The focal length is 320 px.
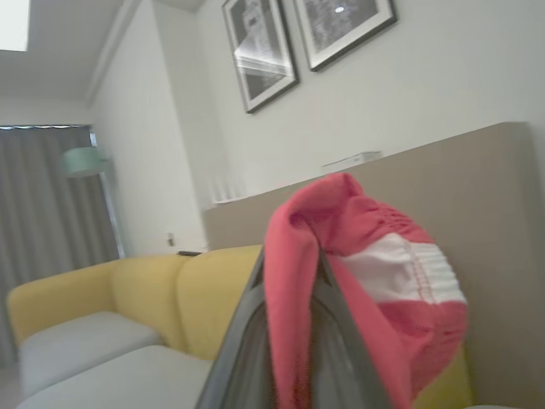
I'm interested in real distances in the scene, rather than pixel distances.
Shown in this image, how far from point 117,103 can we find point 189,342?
2067 mm

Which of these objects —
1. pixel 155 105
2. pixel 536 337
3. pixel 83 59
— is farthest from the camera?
pixel 83 59

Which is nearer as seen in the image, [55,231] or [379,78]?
[379,78]

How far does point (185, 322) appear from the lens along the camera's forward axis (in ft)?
4.772

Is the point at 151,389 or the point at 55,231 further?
the point at 55,231

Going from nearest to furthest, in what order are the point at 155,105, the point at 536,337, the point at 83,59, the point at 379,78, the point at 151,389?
the point at 536,337 → the point at 151,389 → the point at 379,78 → the point at 155,105 → the point at 83,59

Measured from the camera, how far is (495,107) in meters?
0.916

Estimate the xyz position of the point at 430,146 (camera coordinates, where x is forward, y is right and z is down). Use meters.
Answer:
(0.834, 0.423, -0.157)

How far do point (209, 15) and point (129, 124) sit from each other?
106.2 cm

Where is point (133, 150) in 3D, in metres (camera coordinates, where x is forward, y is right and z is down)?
(2.526, -1.072, -0.415)

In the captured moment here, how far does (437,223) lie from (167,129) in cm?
167.5

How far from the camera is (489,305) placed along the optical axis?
76.2 cm

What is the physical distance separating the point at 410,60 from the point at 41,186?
329.8cm

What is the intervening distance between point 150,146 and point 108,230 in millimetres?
1536

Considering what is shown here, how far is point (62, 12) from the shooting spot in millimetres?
2130

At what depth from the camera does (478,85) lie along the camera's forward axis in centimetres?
94.6

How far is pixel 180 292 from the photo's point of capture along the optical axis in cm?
146.7

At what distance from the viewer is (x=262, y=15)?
1565mm

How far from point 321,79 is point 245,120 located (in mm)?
574

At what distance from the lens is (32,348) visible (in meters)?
1.735

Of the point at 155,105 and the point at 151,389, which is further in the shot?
the point at 155,105

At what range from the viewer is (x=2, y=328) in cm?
267.7

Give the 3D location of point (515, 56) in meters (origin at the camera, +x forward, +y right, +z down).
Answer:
(0.863, 0.696, -0.427)
